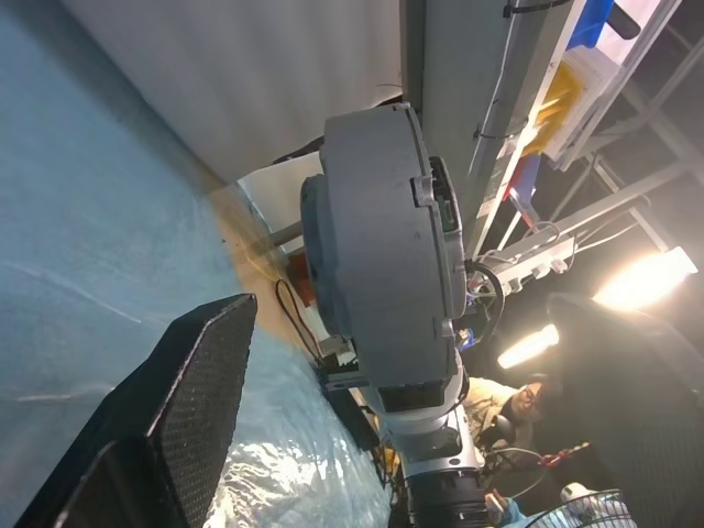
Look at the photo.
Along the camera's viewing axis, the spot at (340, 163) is 0.116 m out.
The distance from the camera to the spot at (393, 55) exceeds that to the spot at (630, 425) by 0.658 m.
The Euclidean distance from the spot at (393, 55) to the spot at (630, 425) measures 0.767 m.
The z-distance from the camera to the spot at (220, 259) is 0.622 m.
